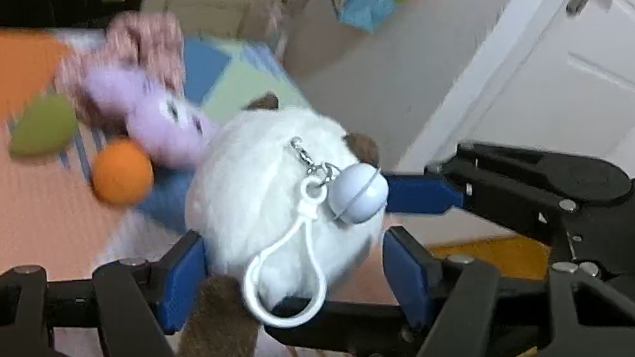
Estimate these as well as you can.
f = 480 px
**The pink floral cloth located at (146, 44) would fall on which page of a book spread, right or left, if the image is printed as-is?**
left

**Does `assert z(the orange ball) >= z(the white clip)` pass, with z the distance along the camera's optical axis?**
yes

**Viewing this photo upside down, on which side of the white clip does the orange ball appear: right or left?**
right

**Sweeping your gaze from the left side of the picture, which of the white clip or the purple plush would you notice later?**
the white clip

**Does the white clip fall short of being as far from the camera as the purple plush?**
yes

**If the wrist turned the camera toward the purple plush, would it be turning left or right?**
left

